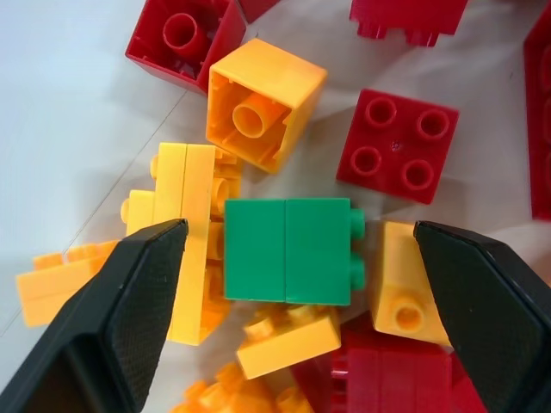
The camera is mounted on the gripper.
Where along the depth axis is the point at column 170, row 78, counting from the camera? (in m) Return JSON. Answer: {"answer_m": 0.124}
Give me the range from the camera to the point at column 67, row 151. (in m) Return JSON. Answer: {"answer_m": 0.151}
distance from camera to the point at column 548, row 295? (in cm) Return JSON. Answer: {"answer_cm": 6.2}
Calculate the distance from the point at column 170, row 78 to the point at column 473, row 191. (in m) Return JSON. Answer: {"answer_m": 0.113}
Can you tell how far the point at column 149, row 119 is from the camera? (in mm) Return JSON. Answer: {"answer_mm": 140}
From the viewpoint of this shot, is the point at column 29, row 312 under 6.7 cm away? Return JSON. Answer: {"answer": false}
